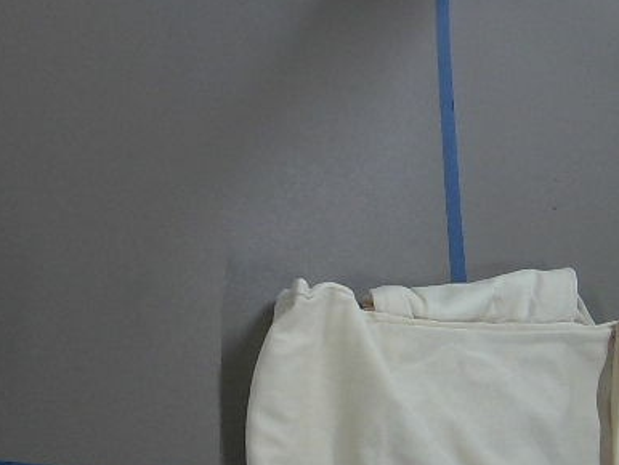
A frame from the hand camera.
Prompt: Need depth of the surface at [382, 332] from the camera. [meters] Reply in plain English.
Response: The z-distance from the camera to the surface at [382, 332] is 0.377 m.

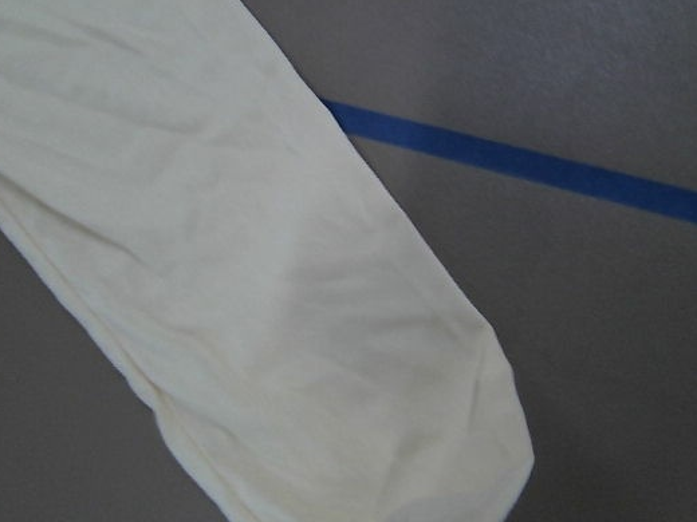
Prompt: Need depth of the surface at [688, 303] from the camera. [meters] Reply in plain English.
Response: The z-distance from the camera to the surface at [688, 303] is 0.201 m.

